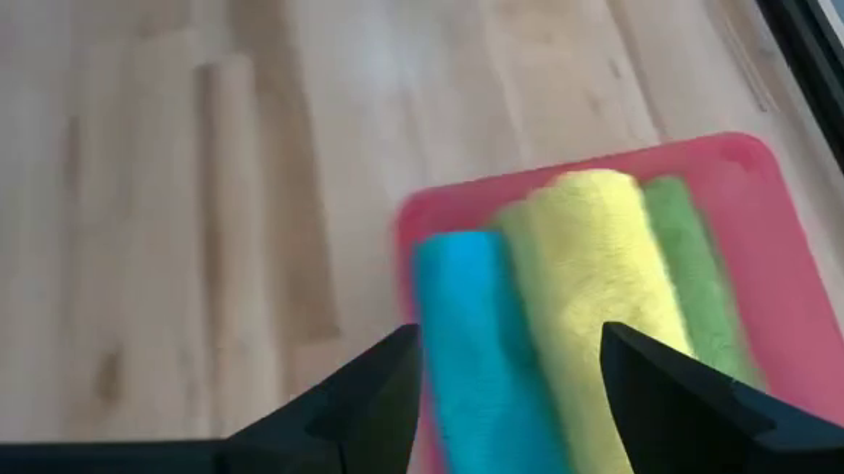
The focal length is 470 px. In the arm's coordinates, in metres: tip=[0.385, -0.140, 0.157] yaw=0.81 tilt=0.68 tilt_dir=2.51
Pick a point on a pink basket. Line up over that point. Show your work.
Pink basket: pixel (754, 152)
Where the gripper would land: (517, 379)
Offset right in the picture ~ 0.145 m
Offset up in the picture ~ 0.133 m
Picture right, in the arm's axes = (cos(yaw), sin(yaw)) = (cos(0.81), sin(0.81)) = (0.689, 0.724)
Picture up, in the arm's axes = (-sin(yaw), cos(yaw)) = (-0.724, 0.689)
Move = offset right * picture right + offset up * picture up = 0.145 * (0.689, 0.724) + 0.133 * (-0.724, 0.689) = (0.004, 0.197) m
Target = tip + move = (0.385, -0.140) + (0.004, 0.197) = (0.389, 0.057) m
Distance to move = sqrt(0.004**2 + 0.197**2) = 0.197 m
Lined up before the move (within 0.02 m)? 0.197 >= 0.02, so no
